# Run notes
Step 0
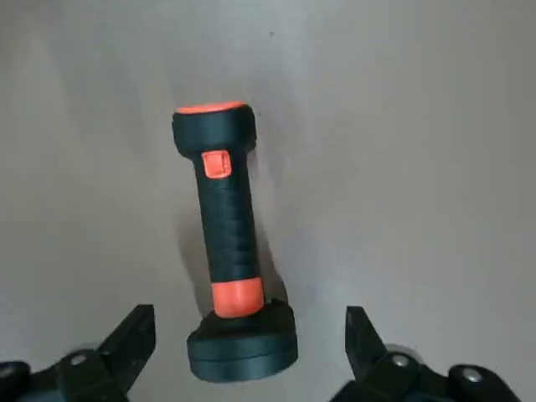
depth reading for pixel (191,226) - 25cm
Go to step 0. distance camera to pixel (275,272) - 26cm
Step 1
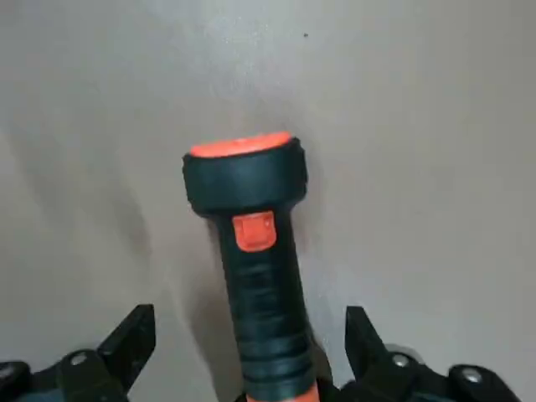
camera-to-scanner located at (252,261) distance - 12cm
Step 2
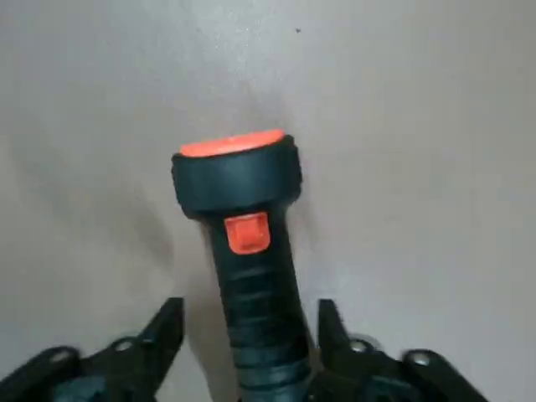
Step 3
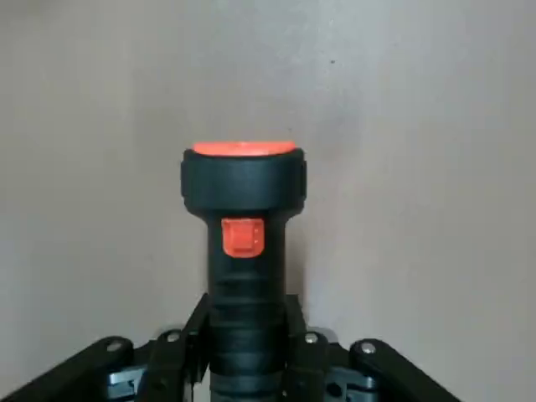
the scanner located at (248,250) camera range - 12cm
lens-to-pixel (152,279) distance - 22cm
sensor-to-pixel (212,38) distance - 19cm
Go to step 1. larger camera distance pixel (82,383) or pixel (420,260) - pixel (420,260)
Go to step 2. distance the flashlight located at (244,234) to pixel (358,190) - 9cm
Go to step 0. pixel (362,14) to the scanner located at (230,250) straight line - 18cm
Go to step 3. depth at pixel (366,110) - 20cm
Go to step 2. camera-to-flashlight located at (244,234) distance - 12cm
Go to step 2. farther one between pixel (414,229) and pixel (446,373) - pixel (414,229)
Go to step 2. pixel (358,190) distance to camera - 18cm
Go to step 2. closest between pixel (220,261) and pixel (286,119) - pixel (220,261)
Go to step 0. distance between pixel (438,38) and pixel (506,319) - 24cm
